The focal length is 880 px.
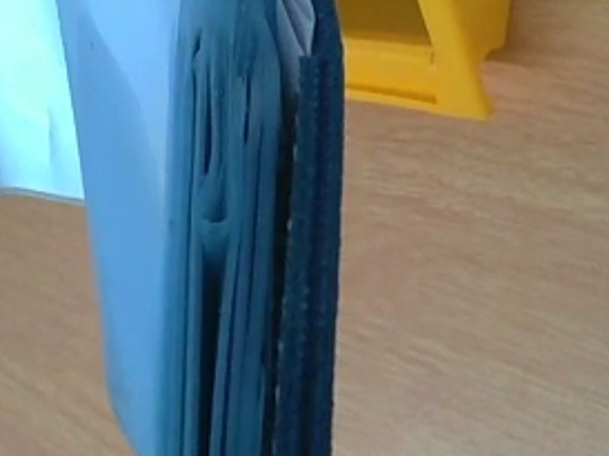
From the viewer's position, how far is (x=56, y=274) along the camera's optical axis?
46.0cm

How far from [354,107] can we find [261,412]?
0.286 meters

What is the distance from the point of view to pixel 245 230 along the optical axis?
0.069m

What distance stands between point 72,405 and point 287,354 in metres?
0.419

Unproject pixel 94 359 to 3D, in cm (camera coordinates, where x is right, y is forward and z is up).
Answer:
(-10.8, 44.4, -6.7)

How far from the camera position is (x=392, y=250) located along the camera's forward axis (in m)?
0.338

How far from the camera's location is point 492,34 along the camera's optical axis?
293mm

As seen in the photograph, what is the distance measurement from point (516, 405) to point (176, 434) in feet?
0.870

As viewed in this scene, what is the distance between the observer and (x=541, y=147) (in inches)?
11.88

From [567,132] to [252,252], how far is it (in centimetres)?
24.7

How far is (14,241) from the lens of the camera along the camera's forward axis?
0.481 meters

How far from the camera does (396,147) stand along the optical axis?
335 mm

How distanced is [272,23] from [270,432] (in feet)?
0.111

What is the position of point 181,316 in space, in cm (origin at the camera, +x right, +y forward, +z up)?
(-1.0, 6.8, -0.7)

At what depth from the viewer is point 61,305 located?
0.459 m

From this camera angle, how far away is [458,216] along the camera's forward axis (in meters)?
0.321

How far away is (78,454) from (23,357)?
2.61 inches

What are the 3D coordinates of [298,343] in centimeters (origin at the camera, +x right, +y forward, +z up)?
(-0.1, 6.7, -0.9)
